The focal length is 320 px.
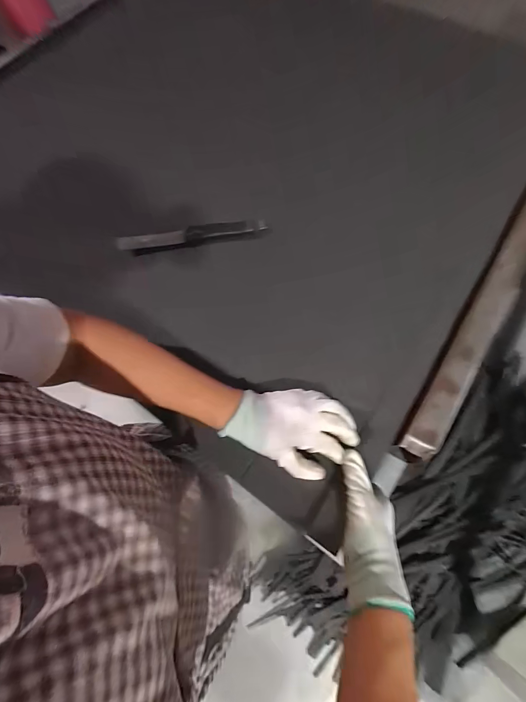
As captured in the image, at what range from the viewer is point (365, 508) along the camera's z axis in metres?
0.332

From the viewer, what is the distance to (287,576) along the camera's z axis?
3.255 ft

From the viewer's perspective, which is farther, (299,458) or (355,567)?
(299,458)

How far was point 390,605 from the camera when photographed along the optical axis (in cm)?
27.0

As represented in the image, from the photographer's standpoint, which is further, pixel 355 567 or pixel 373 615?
pixel 355 567

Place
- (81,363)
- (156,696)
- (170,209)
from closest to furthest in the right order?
(156,696) < (81,363) < (170,209)

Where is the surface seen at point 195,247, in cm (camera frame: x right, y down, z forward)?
(-10.3, -15.7, 48.8)

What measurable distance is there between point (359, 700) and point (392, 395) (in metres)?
0.289

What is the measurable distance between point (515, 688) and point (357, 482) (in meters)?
0.956

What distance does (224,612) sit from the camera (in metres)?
0.404

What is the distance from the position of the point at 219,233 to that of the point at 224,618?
0.518 metres

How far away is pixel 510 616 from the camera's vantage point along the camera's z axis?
89.9 centimetres

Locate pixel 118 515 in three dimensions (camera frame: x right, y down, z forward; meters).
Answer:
(-0.098, 0.112, 0.218)

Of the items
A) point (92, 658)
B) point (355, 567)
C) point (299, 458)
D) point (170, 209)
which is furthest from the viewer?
point (170, 209)

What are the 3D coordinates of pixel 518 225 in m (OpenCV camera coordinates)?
(0.361, -0.177, 0.453)

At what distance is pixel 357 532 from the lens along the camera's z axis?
323 millimetres

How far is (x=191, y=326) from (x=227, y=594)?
1.353 feet

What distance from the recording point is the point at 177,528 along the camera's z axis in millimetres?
299

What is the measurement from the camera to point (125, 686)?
0.571 feet

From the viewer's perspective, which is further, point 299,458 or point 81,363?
point 299,458

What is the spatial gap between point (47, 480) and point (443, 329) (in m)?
0.461

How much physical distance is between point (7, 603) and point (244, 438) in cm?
25.1

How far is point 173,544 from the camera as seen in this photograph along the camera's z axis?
0.930 feet
